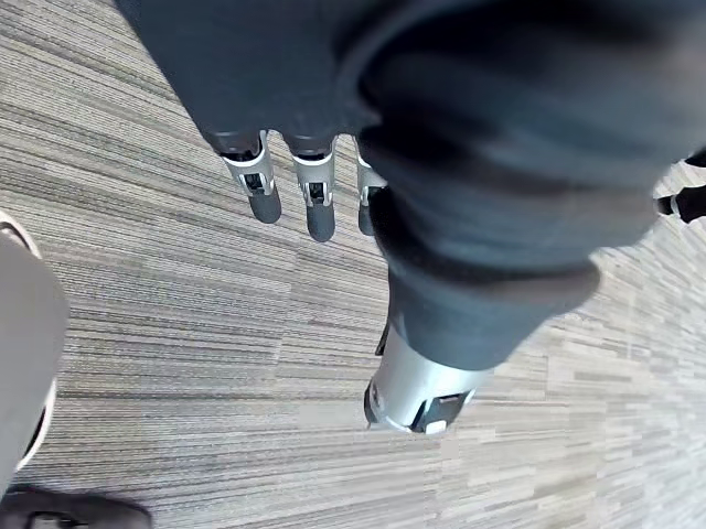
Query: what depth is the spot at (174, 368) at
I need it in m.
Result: Around 0.512 meters
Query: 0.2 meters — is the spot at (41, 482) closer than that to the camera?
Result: No
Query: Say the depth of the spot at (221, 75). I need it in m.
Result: Around 0.074 meters
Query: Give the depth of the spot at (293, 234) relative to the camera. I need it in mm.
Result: Around 617 millimeters
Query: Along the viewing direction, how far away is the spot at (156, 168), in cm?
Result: Around 49.6 centimeters
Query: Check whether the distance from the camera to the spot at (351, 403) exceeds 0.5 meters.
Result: Yes
